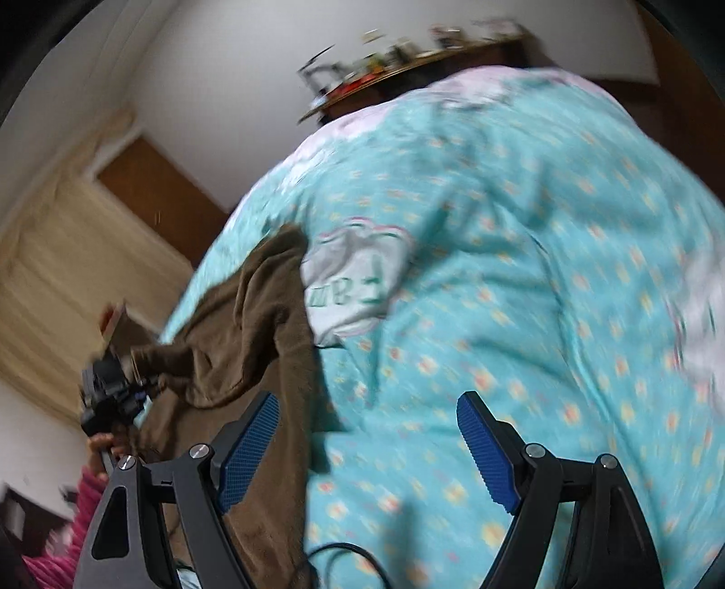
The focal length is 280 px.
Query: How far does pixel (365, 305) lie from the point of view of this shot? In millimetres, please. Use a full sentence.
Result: From the lens, pixel (365, 305) is about 287 millimetres away.
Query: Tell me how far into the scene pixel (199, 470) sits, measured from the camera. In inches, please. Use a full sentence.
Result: The camera is separated from pixel (199, 470) by 2.5 inches.
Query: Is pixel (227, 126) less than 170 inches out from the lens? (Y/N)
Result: Y
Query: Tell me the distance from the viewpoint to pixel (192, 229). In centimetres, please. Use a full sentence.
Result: Pixel (192, 229) appears at a camera distance of 297.0 centimetres.
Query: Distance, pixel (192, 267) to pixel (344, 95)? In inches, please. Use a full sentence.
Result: The segment joining pixel (192, 267) and pixel (344, 95) has a length of 104.7 inches.
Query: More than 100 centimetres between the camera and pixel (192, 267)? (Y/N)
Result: Y
